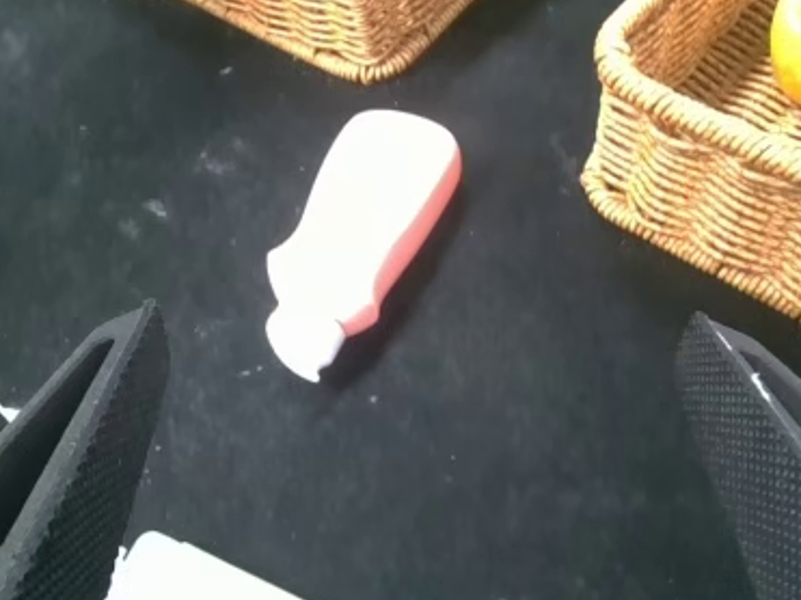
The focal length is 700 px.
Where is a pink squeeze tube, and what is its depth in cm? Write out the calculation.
Pixel: (389, 169)
Endpoints: (279, 355), (422, 119)
Size in the image = √((422 − 279)² + (355 − 119)²) = 276 px
True size ≈ 11.3 cm
Distance = focal length × true size ÷ size in the image = 700 × 11.3 ÷ 276 = 28.7 cm
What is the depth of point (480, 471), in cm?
24.7
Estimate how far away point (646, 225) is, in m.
0.267
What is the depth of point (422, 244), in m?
0.285
